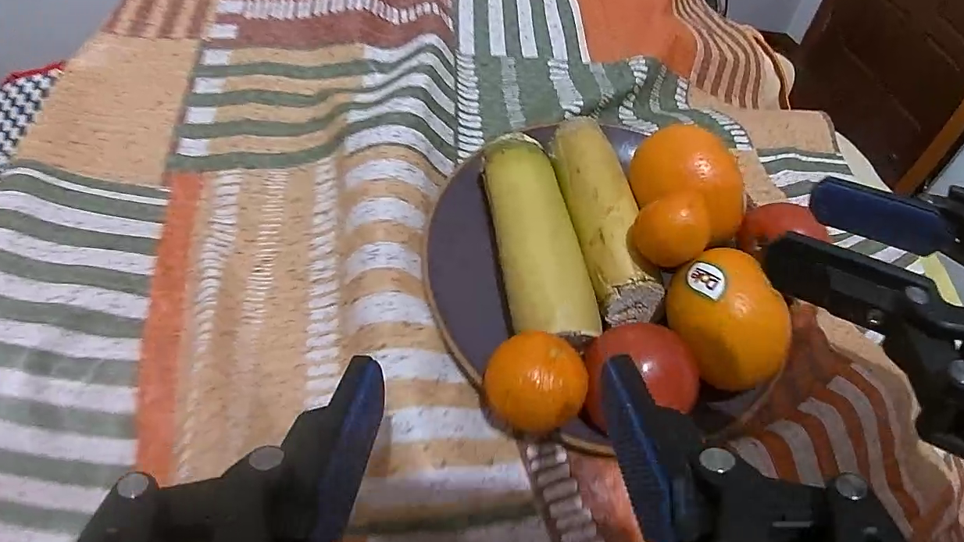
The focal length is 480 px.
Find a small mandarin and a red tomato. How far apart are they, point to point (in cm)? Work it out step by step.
Small mandarin: pixel (671, 229), depth ≈ 18.5 cm
Red tomato: pixel (658, 373), depth ≈ 16.6 cm
Offset across the image ≈ 5.5 cm
Depth offset = 18.5 - 16.6 = 1.9 cm
Straight-line distance = sqrt(offset across the image^2 + depth offset^2) = sqrt(5.5^2 + 1.9^2) = 5.8 cm
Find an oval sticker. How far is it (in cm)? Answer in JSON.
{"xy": [708, 280], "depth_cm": 17.8}
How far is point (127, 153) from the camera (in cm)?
22.4
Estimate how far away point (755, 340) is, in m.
0.17
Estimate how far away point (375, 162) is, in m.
0.23
